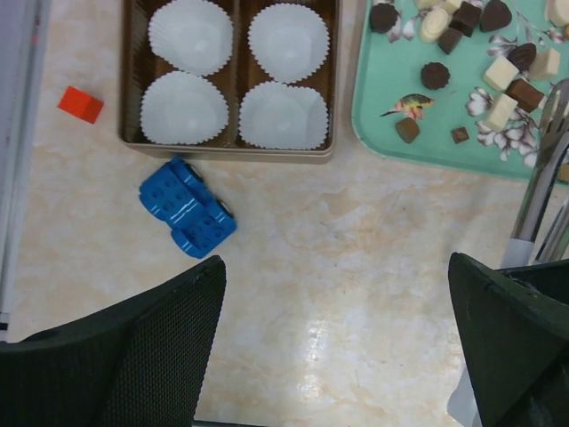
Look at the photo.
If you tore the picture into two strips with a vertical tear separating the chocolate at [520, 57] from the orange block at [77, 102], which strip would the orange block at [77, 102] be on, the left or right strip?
Left
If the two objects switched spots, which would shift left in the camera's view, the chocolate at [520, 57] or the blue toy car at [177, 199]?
The chocolate
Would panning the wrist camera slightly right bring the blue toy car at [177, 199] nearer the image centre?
No
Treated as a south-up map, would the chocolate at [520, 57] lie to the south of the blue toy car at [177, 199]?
Yes
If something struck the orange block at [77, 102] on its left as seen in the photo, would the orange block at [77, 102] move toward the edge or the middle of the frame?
The middle
